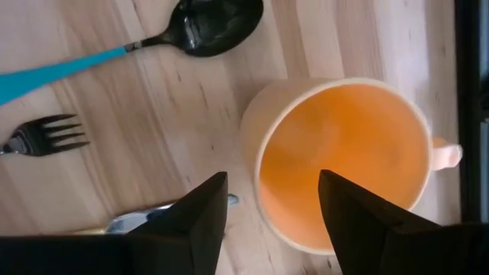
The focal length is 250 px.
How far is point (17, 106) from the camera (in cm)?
16.5
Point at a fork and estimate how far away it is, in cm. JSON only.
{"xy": [33, 141], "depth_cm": 17.1}
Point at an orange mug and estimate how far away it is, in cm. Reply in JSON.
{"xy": [341, 126], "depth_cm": 18.8}
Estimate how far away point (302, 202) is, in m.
0.170
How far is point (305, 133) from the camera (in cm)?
20.0
